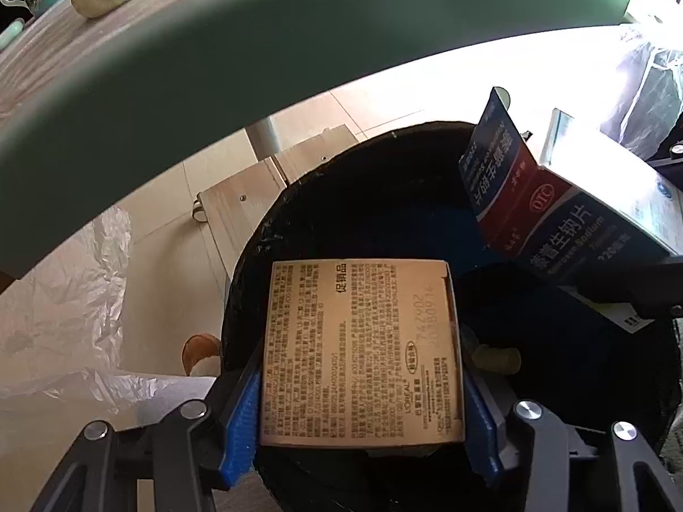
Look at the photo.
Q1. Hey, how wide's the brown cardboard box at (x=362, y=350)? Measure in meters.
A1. about 0.054 m

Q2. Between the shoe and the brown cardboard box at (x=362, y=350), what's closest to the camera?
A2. the brown cardboard box

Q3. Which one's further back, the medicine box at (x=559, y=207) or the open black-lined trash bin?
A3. the open black-lined trash bin

